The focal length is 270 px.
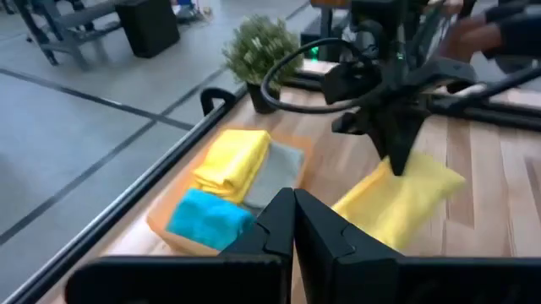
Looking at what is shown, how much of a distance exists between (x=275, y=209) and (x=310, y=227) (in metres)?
0.01

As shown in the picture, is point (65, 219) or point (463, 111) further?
point (65, 219)

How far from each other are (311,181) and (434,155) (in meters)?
0.26

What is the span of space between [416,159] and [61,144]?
2.49m

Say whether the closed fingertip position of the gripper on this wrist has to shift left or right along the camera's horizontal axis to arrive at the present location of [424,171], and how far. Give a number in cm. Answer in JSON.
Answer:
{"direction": "right", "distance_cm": 15.3}

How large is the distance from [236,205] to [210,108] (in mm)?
387

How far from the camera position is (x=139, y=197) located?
1.674 ft

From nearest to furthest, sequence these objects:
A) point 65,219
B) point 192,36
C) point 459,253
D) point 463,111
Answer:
point 459,253 < point 463,111 < point 65,219 < point 192,36

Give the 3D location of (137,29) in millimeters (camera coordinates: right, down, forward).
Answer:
(-1471, -1357, 2954)

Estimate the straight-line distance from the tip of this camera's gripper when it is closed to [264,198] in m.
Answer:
0.35

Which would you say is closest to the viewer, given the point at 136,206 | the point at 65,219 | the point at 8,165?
the point at 136,206

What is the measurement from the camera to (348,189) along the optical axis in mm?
498

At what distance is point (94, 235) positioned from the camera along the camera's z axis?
447mm

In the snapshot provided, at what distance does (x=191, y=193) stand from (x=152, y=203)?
119mm

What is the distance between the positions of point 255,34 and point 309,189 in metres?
0.33

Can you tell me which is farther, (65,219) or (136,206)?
(65,219)

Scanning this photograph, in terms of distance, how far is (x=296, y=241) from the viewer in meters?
0.09

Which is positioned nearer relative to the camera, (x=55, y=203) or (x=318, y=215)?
(x=318, y=215)

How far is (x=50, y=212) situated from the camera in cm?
158.9

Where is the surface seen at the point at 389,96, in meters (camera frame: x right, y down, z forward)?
(0.126, -0.062, 0.294)

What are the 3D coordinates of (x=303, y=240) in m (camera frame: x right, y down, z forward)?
(0.010, 0.026, 0.084)

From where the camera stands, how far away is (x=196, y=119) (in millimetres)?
2178

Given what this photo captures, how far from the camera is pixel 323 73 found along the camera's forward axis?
2.658 ft

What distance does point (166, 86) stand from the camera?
2.62 metres

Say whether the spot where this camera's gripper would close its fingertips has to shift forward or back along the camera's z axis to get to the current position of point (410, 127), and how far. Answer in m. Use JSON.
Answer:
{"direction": "forward", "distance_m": 0.195}

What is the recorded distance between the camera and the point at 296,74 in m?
0.82

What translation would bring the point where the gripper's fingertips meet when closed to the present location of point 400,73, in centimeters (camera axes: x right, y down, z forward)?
(12.1, -10.2, 16.9)
